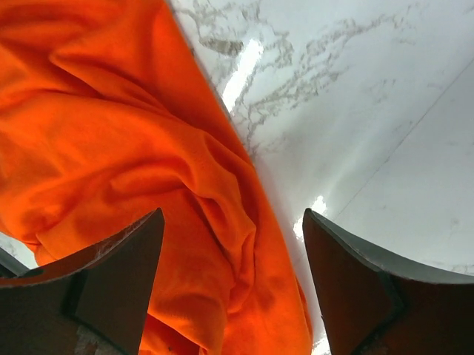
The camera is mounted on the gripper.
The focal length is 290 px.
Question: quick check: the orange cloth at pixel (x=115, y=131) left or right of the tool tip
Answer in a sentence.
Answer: With the gripper as reference, the orange cloth at pixel (x=115, y=131) sits to the left.

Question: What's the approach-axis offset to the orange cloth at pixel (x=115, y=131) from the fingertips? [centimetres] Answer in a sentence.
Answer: Along the gripper's pointing direction, the orange cloth at pixel (x=115, y=131) lies ahead of the fingertips by 5.0 cm.

